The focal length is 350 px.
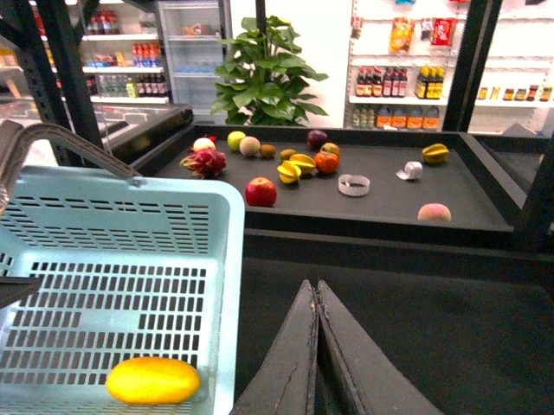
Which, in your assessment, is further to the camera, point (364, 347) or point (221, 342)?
point (221, 342)

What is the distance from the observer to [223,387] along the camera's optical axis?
0.32m

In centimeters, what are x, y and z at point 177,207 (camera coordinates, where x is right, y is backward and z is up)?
(-12.9, -44.3, 0.5)

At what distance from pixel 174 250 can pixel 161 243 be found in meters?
0.03

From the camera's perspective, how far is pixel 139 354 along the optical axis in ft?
1.65

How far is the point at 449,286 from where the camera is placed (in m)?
0.74

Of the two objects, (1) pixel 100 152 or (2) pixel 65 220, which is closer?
(1) pixel 100 152

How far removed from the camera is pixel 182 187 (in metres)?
0.42

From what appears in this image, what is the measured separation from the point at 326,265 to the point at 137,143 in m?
0.83

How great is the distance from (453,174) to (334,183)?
1.384 feet

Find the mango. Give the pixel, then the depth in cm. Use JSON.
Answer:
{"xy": [153, 380], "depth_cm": 43.9}

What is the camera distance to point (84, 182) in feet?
1.31

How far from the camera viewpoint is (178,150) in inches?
55.51

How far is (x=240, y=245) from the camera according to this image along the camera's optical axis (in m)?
0.39

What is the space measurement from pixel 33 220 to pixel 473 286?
81.9 cm

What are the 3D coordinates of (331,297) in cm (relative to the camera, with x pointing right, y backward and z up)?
(1.4, -8.9, -2.2)

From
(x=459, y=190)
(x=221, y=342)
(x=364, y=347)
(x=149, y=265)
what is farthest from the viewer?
(x=459, y=190)

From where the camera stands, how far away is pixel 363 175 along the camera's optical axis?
47.67 inches
